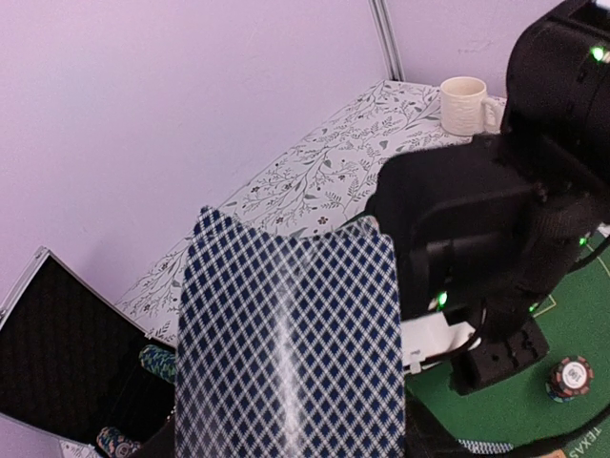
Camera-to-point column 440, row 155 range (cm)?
11.4 cm

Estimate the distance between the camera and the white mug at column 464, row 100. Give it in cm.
49.6 cm

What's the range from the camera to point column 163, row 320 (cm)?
48.8 cm

